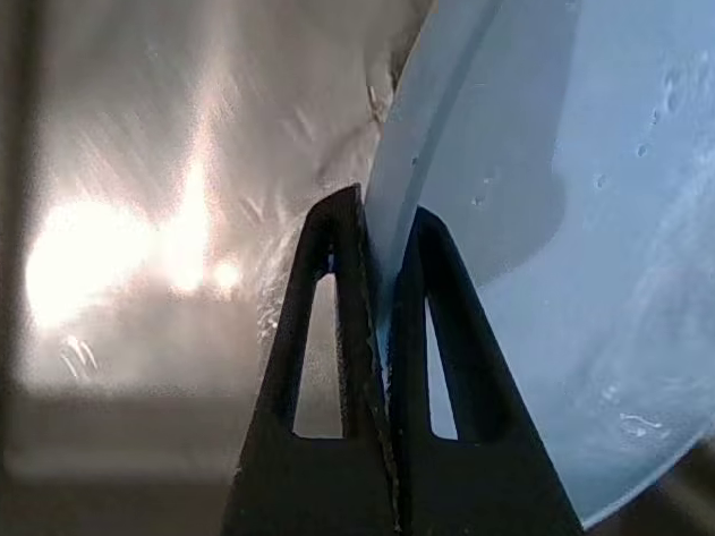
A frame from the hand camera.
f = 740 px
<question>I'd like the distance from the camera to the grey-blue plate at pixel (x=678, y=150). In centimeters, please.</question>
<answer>~18.6 centimeters</answer>
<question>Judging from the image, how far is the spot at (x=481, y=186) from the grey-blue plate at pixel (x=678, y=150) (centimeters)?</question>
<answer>~6.0 centimeters</answer>
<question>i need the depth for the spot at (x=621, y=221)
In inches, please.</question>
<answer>~7.5 inches</answer>
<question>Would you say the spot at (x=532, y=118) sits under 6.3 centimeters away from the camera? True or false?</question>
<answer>False</answer>
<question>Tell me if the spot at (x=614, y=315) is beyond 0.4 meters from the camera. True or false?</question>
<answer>False</answer>
